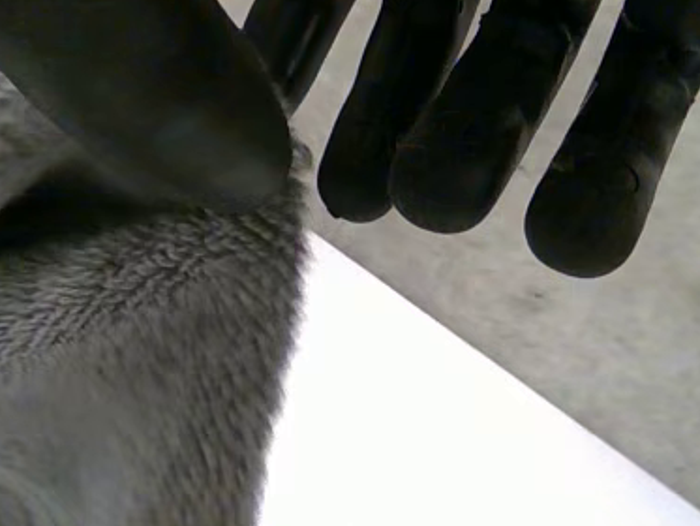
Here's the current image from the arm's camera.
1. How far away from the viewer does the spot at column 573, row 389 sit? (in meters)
0.678 meters
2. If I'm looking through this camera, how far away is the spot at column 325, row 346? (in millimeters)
606 millimeters
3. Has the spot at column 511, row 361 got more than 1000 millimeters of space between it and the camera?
no
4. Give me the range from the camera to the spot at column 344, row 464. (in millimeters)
489 millimeters
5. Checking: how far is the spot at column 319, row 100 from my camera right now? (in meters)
0.759 meters
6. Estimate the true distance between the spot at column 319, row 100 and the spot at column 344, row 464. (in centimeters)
40.4 centimeters
